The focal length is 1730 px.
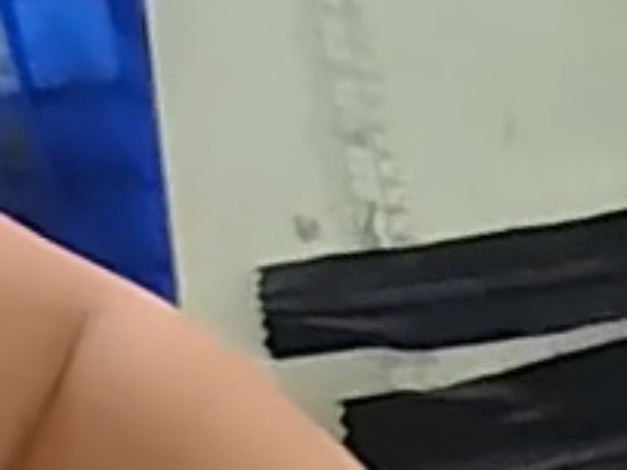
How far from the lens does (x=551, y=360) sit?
1.515ft

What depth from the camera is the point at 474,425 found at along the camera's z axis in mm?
449

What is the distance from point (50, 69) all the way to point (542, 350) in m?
0.270

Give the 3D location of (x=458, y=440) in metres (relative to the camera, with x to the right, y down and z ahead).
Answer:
(0.038, 0.053, 0.445)

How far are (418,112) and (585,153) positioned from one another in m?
0.051

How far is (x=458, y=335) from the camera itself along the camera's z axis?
471 mm

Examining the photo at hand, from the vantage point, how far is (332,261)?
18.99 inches

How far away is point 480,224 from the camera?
1.599ft

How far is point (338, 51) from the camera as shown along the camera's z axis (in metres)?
0.531

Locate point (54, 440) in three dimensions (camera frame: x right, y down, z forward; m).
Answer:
(-0.049, 0.039, 0.324)

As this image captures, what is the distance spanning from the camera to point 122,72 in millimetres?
657

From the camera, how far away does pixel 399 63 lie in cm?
52.5

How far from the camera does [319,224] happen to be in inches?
19.68

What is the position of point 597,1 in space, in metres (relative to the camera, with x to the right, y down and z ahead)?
(0.089, -0.073, 0.543)
